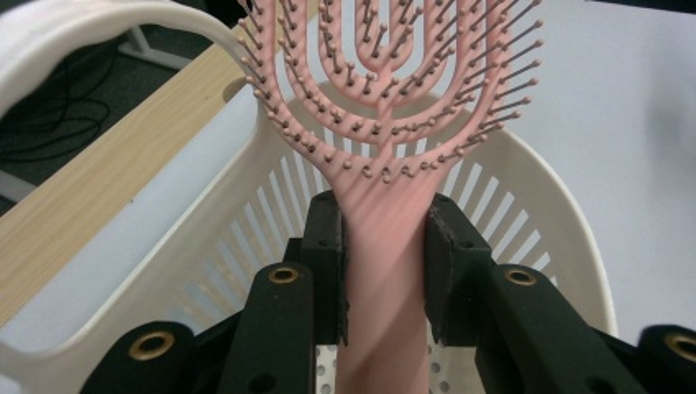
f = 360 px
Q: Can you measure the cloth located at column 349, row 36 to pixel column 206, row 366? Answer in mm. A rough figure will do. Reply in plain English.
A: I don't see the cloth anywhere in the frame.
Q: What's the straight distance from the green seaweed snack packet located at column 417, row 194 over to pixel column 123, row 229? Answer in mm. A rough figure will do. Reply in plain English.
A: I can't find the green seaweed snack packet in this picture.
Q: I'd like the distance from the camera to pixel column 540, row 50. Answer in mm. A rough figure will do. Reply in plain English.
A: Somewhere near 324mm.
